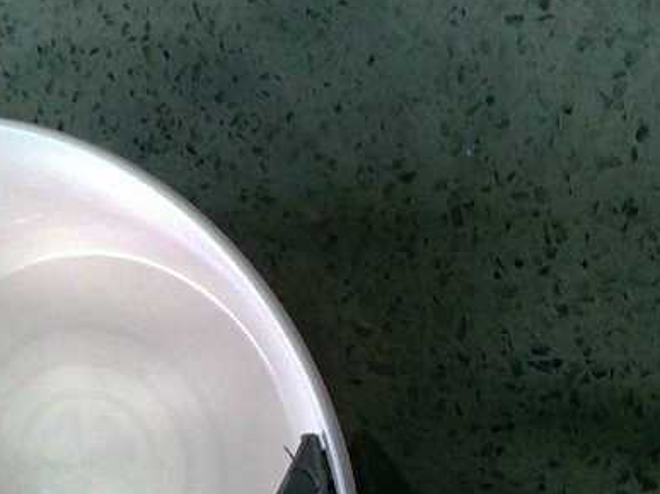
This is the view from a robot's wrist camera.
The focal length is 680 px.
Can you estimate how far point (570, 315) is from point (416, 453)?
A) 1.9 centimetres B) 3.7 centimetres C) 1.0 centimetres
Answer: B
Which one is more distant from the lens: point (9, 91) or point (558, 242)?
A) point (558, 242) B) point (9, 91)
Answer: B
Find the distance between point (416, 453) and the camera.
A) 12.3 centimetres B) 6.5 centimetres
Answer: A
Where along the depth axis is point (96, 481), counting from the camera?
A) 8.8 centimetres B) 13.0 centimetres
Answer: B
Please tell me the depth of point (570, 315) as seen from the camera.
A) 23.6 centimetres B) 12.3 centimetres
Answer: B
